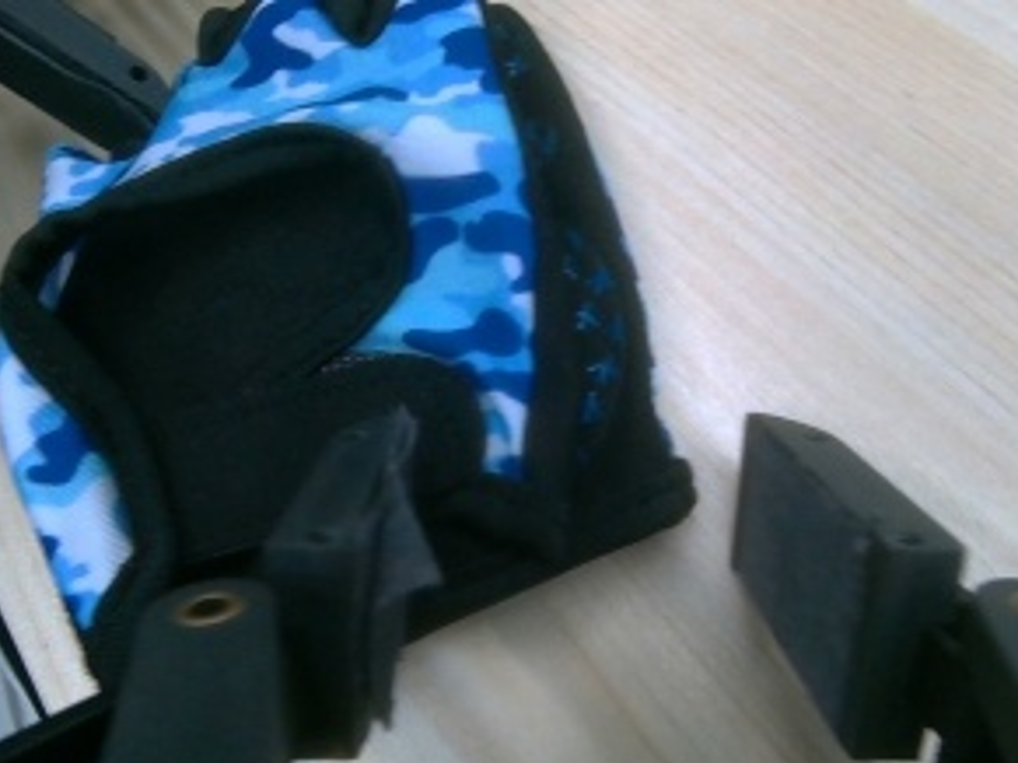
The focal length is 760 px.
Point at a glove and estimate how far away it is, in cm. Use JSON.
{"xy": [344, 257], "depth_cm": 9.8}
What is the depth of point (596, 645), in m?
0.110
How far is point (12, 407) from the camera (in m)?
0.100
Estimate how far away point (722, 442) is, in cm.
11.6
